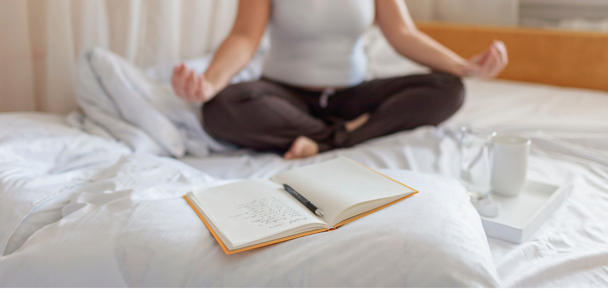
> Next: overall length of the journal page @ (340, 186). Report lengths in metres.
Somewhere around 0.217 metres.
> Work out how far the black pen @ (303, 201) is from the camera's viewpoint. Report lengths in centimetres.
84.6 centimetres.
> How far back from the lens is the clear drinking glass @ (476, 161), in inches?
38.9 inches.
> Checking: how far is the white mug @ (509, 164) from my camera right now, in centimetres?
Roughly 99.3 centimetres from the viewpoint.
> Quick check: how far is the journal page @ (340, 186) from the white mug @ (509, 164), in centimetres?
Just about 31.9 centimetres.
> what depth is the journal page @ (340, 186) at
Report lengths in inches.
The journal page @ (340, 186) sits about 34.4 inches away.
